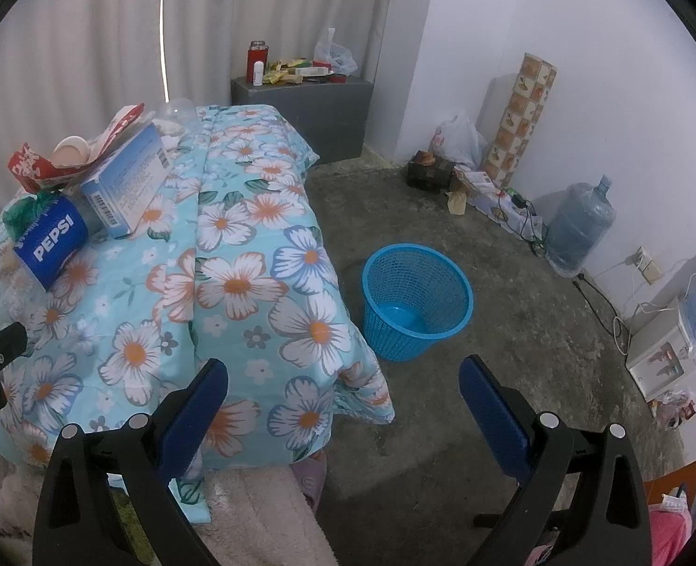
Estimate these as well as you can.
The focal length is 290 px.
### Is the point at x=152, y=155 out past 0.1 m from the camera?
yes

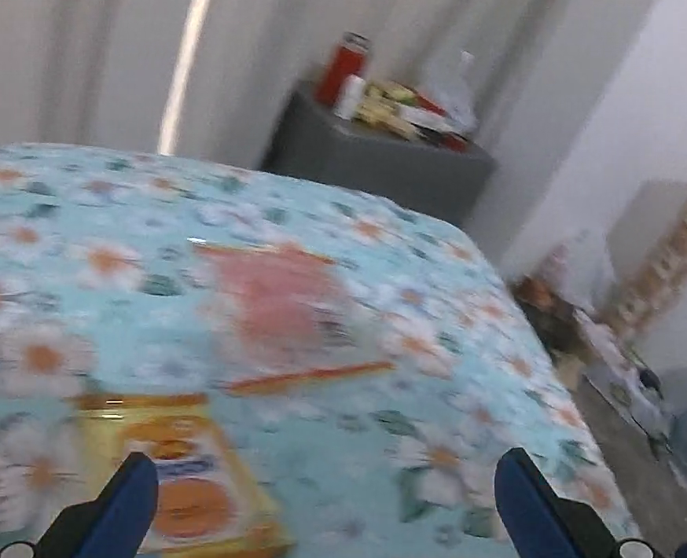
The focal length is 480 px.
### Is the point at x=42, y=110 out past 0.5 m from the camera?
yes

